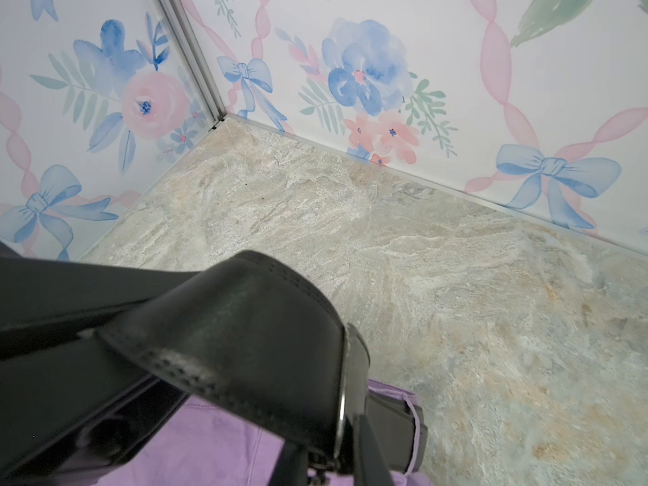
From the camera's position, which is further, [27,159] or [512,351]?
[27,159]

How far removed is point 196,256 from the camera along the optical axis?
536mm

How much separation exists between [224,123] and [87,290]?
2.335 ft

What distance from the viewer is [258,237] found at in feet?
1.77

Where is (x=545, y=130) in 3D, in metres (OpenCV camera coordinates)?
(0.292, -0.138, 0.407)

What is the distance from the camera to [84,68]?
55.3 cm

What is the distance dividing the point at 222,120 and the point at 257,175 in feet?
0.76

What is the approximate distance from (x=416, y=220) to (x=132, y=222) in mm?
513

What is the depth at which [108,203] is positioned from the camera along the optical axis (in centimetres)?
65.9

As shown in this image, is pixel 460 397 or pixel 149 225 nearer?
pixel 460 397

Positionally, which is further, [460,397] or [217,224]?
[217,224]

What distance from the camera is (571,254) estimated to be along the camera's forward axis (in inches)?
17.44

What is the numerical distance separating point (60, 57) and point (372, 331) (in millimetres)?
626

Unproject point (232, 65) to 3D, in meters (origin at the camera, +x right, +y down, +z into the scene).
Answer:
(-0.183, -0.333, 0.653)

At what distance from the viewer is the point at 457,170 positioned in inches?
20.73

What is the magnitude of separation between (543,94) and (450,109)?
0.12m

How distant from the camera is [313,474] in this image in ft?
0.25

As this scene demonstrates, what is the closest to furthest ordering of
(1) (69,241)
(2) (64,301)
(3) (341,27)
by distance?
(2) (64,301) → (3) (341,27) → (1) (69,241)

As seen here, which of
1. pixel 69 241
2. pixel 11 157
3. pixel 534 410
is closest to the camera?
pixel 534 410

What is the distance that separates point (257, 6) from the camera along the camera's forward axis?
0.53m

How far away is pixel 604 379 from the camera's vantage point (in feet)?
1.16

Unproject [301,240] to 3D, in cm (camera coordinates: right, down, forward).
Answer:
(-3.7, -0.4, 52.3)

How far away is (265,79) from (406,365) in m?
0.55
